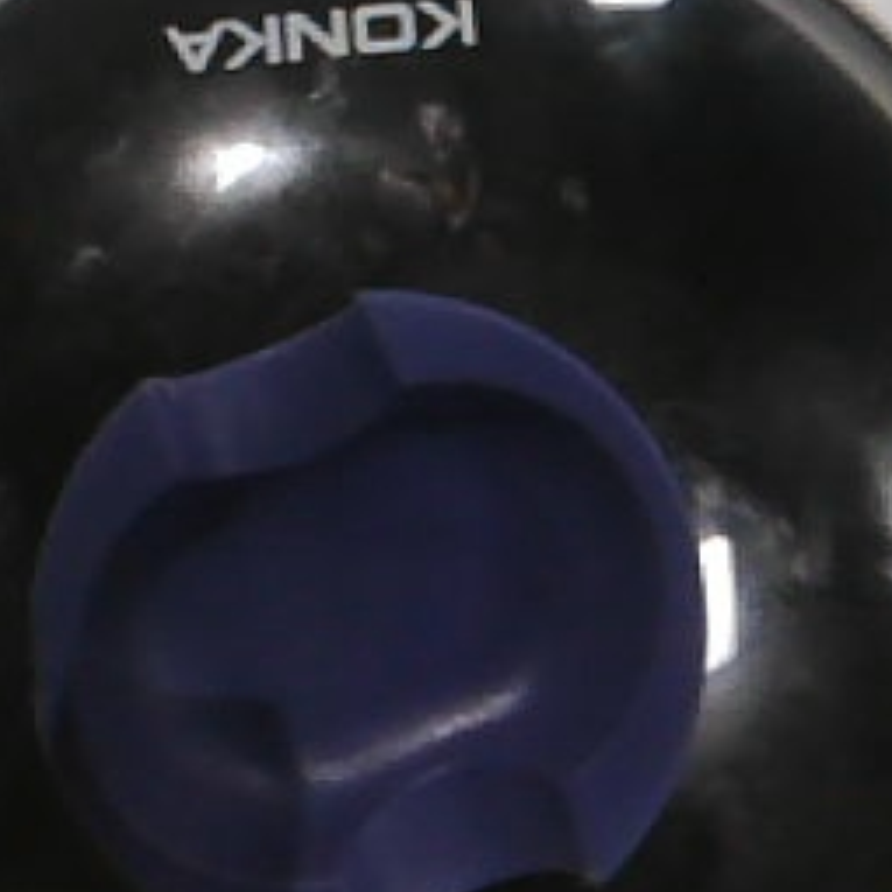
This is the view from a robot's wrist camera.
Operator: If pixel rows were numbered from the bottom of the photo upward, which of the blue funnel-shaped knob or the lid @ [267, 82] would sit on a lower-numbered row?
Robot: the blue funnel-shaped knob
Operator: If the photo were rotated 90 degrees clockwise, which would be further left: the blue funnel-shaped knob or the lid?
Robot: the blue funnel-shaped knob
